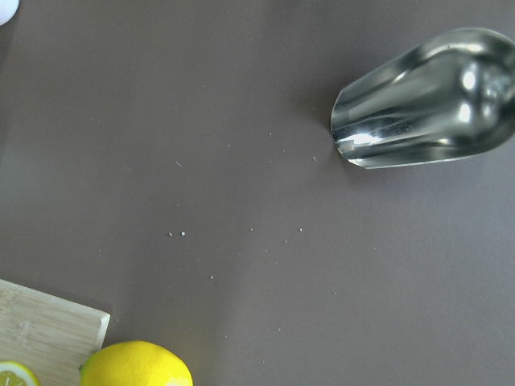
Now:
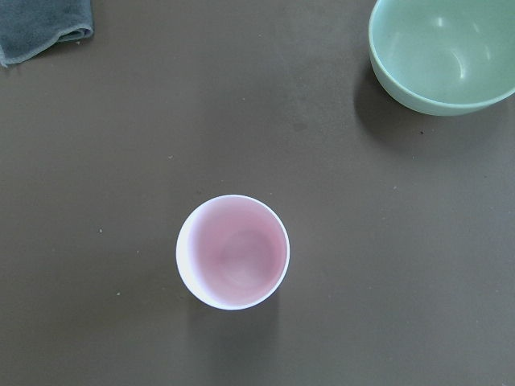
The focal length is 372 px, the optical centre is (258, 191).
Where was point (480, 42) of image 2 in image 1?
out of view
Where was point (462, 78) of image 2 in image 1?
out of view
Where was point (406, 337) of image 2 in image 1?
[111, 106]
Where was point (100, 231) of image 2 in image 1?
out of view
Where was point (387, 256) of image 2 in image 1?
[119, 34]
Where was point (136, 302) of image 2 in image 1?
out of view
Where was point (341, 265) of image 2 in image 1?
[76, 32]
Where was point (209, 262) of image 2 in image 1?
out of view
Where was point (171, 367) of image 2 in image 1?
out of view
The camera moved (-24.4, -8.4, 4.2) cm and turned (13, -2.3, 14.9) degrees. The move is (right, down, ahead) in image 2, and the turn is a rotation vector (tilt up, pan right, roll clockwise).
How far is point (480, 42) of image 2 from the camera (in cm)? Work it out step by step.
Same point in image 1: out of view, so can't triangulate
Depth by eye ≈ 33.1 cm
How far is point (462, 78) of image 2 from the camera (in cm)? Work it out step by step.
Same point in image 1: out of view, so can't triangulate
Depth by eye ≈ 33.8 cm
